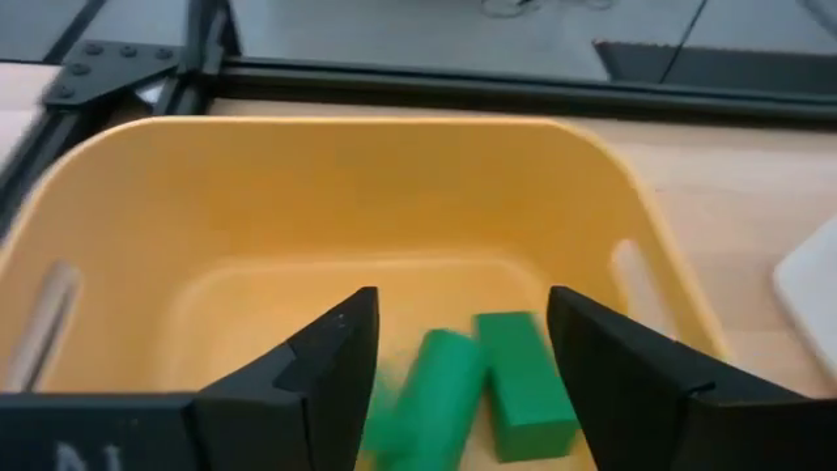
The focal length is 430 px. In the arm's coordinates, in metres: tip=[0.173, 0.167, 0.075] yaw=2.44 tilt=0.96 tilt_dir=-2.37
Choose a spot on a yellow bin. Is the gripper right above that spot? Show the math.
Yellow bin: at (327, 208)
Where the gripper would land: (424, 386)
Gap right in the picture ≈ -0.046 m
Gap up in the picture ≈ 0.075 m
Picture right, in the arm's axes = (cos(yaw), sin(yaw)) = (cos(2.44), sin(2.44)) = (-0.764, 0.645)
Picture up, in the arm's axes = (-sin(yaw), cos(yaw)) = (-0.645, -0.764)
Move = gap right × picture right + gap up × picture up = -0.046 × (-0.764, 0.645) + 0.075 × (-0.645, -0.764) = (-0.013, -0.087) m
Target = tip + move = (0.173, 0.167) + (-0.013, -0.087) = (0.160, 0.080) m
Distance to move = √((-0.013)² + (-0.087)²) = 0.088 m
Lined up (within 0.02 m)? 0.088 ≥ 0.02, so no
